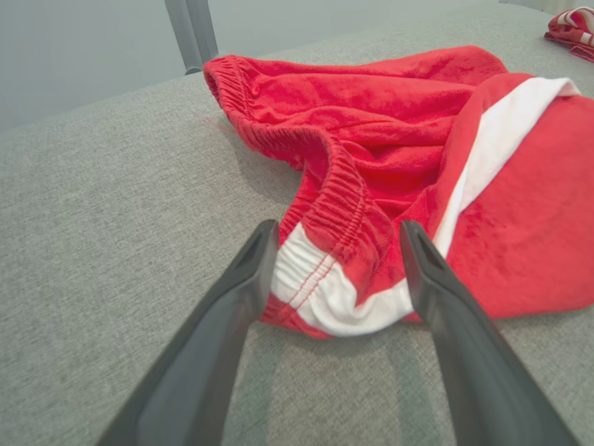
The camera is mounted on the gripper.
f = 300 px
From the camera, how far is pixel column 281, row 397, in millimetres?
112 millimetres
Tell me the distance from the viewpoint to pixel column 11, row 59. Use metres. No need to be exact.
0.41 metres
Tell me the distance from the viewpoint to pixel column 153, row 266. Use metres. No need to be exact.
0.15 metres
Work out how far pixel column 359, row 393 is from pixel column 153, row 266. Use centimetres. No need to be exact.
11 centimetres
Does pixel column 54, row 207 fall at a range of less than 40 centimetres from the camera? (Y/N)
Y
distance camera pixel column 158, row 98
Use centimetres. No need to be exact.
25 centimetres
